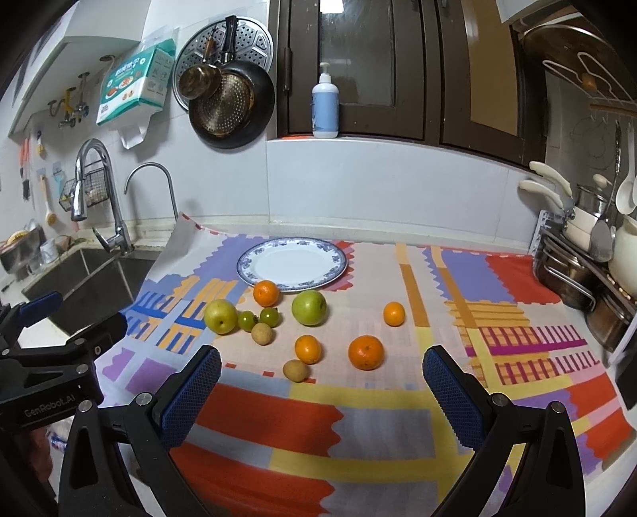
Judging from the image, how far is the point at (393, 264) from the cloth at (381, 429)? Use a full sentence.
Answer: The segment joining the point at (393, 264) and the cloth at (381, 429) has a length of 14.0 in.
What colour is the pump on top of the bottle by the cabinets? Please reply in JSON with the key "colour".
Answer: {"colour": "white"}
depth from camera for the cloth at (381, 429)
Use a full sentence.
Answer: The cloth at (381, 429) appears at a camera distance of 8.1 in.
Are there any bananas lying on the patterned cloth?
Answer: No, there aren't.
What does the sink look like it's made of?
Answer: The sink appears to be made of metal, probably stainless steel.
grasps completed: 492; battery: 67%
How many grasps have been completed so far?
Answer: 492 grasps
Who's farther from the camera here, the spot at (220, 315) or the point at (211, 95)? Use a full sentence.
Answer: Of the spot at (220, 315) and the point at (211, 95), the one sitting further away is the point at (211, 95).
Need to know the nearer one: the tan round fruit at (261, 334) or the soap bottle at (325, 107). Use a full sentence.
Answer: Between the tan round fruit at (261, 334) and the soap bottle at (325, 107), the one more in the foreground is the tan round fruit.
